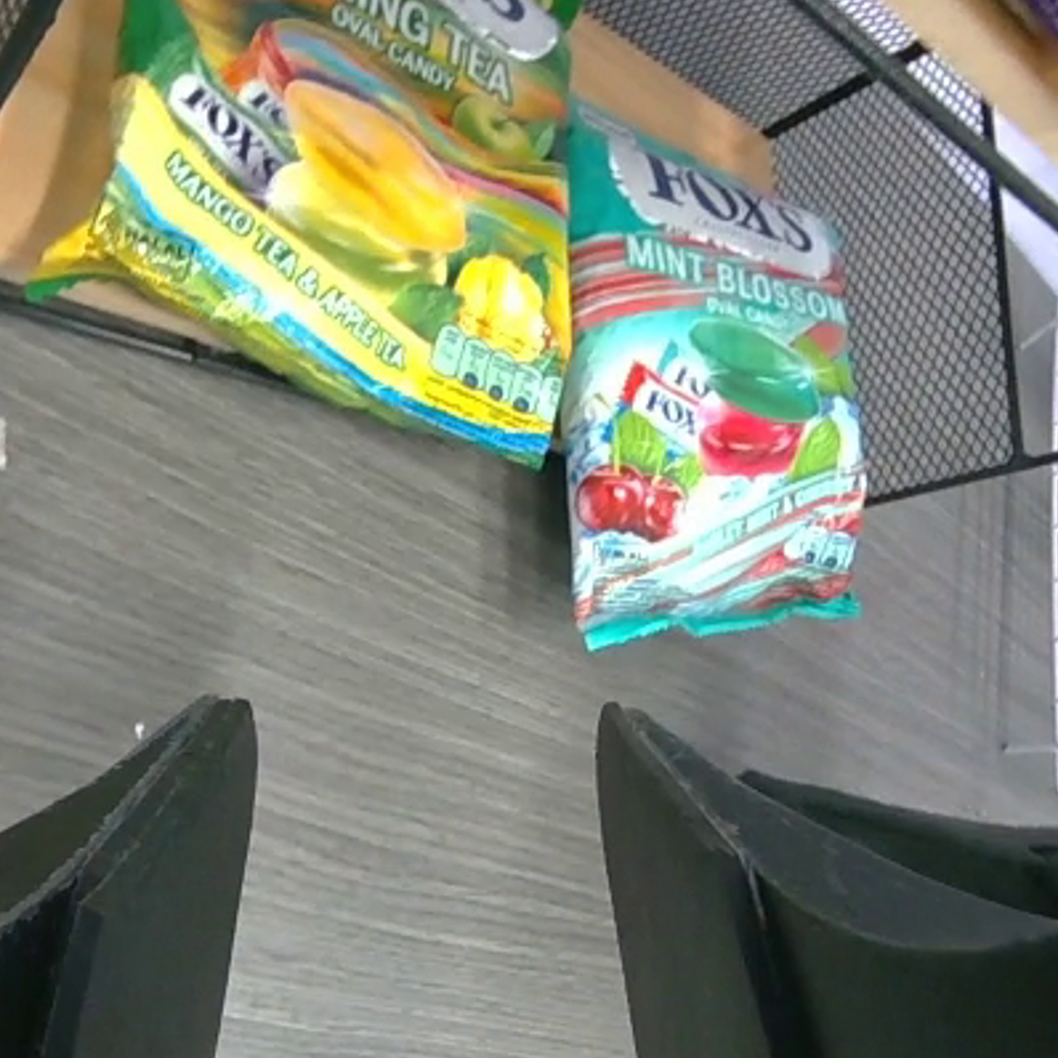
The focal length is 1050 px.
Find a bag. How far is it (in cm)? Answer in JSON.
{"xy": [713, 439], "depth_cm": 29.8}
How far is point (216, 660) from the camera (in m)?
0.240
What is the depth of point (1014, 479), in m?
0.536
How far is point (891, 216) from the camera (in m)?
0.353
